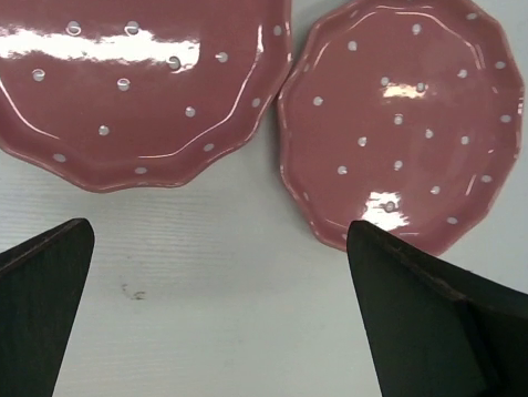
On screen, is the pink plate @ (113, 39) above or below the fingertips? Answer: Above.
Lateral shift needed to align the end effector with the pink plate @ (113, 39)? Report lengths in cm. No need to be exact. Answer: 7 centimetres left.
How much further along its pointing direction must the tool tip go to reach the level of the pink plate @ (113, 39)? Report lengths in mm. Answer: 137 millimetres.
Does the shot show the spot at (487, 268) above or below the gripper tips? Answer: Below.
